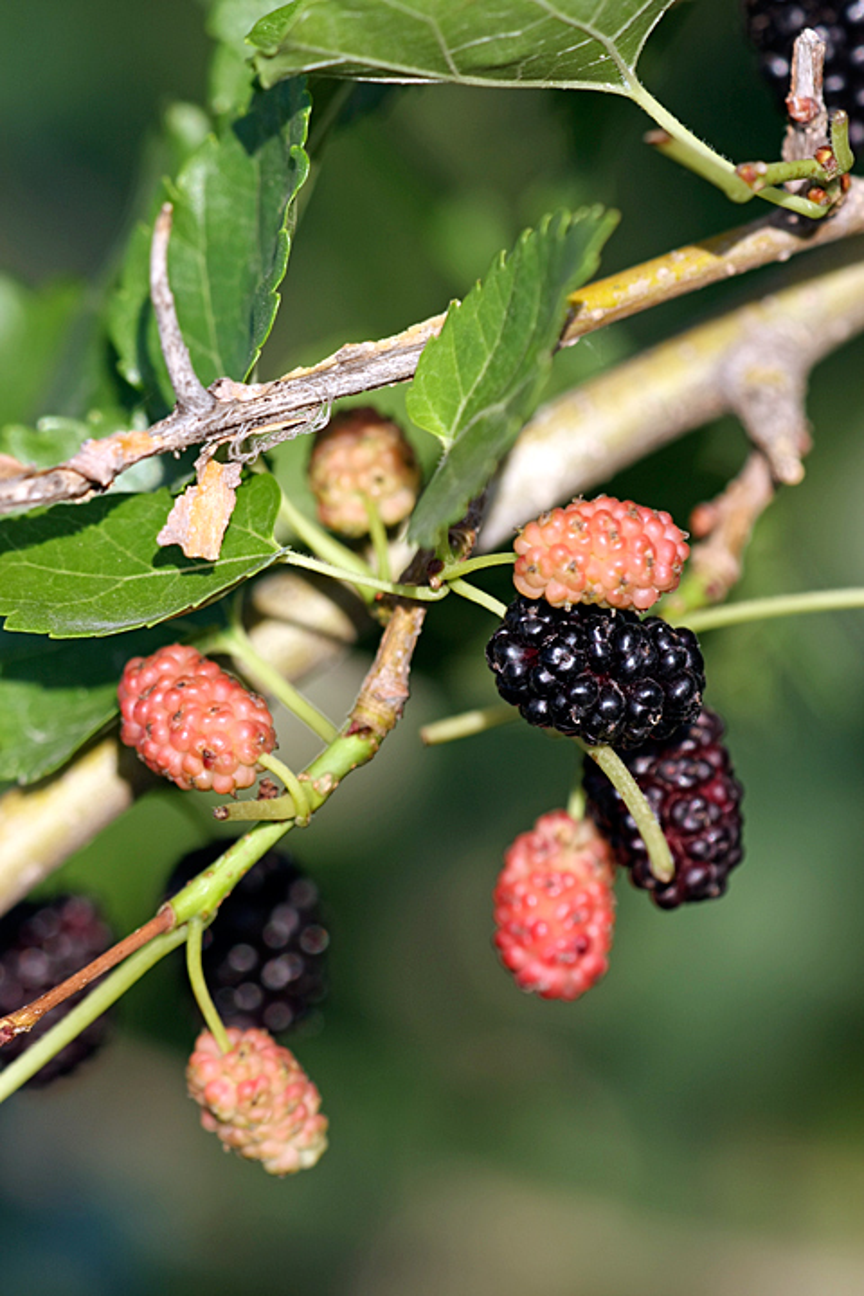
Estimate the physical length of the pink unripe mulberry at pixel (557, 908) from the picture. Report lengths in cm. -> That's around 1.9 cm.
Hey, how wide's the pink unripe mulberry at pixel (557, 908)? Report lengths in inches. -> roughly 0.5 in
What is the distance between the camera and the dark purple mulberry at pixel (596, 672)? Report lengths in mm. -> The dark purple mulberry at pixel (596, 672) sits about 138 mm away.
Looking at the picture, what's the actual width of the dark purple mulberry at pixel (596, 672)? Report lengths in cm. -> 1.1 cm or so.
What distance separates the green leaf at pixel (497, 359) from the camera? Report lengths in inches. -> Approximately 5.0 in.
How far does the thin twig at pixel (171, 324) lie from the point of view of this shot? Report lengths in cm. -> I'd say 14.2 cm.
